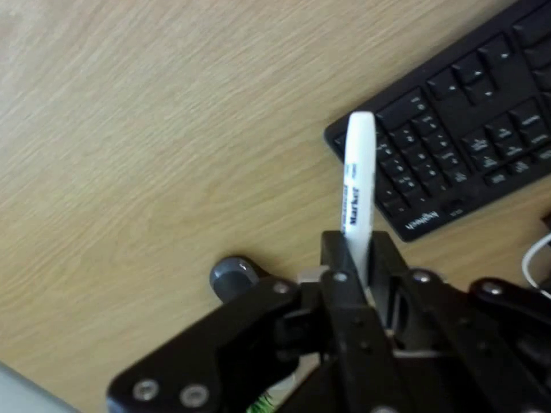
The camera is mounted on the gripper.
Depth of pixel (162, 262) from the viewer in cm?
Somewhere near 47cm.
what is distance between pixel (90, 77) and pixel (427, 369)
Report lengths in cm.
roughly 35cm
Need depth of pixel (141, 254) from the camera. Report lengths in cm.
The depth is 47cm.
please estimate depth for pixel (544, 176)
Report lengths in cm.
It's about 36cm away.
